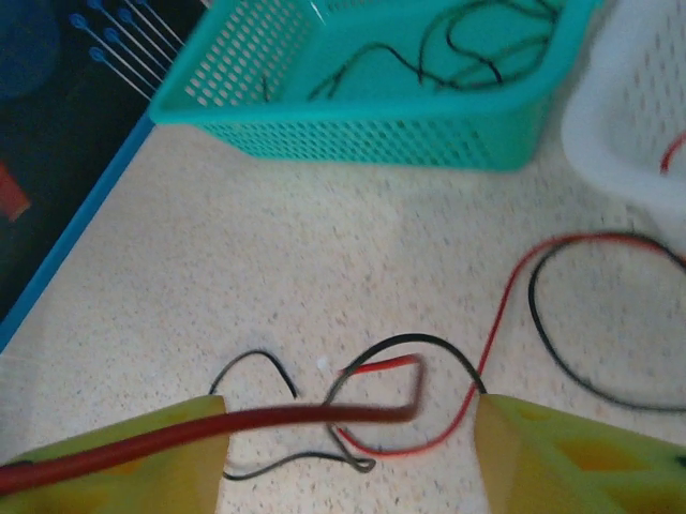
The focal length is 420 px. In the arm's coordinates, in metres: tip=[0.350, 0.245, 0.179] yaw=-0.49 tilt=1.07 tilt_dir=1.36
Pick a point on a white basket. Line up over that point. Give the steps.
White basket: pixel (625, 115)
Going straight down, the gripper lands at: (496, 470)
Offset right in the picture ≈ 0.096 m
Offset up in the picture ≈ 0.128 m
Picture right, in the arm's axes = (cos(yaw), sin(yaw)) = (cos(-0.49), sin(-0.49)) = (0.882, -0.471)
Picture up, in the arm's axes = (-sin(yaw), cos(yaw)) = (0.471, 0.882)
Move = offset right · picture right + offset up · picture up = 0.096 · (0.882, -0.471) + 0.128 · (0.471, 0.882) = (0.145, 0.068) m
Target = tip + move = (0.350, 0.245) + (0.145, 0.068) = (0.495, 0.313) m
Distance to move = √(0.145² + 0.068²) = 0.160 m
Lined up before the move (within 0.02 m)? 0.160 ≥ 0.02, so no
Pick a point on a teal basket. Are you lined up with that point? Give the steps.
Teal basket: pixel (422, 82)
Going straight down, the gripper lands at: (496, 470)
Offset right in the picture ≈ -0.002 m
Offset up in the picture ≈ 0.306 m
Picture right, in the arm's axes = (cos(yaw), sin(yaw)) = (cos(-0.49), sin(-0.49)) = (0.882, -0.471)
Picture up, in the arm's axes = (-sin(yaw), cos(yaw)) = (0.471, 0.882)
Move = offset right · picture right + offset up · picture up = -0.002 · (0.882, -0.471) + 0.306 · (0.471, 0.882) = (0.142, 0.271) m
Target = tip + move = (0.350, 0.245) + (0.142, 0.271) = (0.492, 0.516) m
Distance to move = √(0.142² + 0.271²) = 0.306 m
Lined up (within 0.02 m)? 0.306 ≥ 0.02, so no
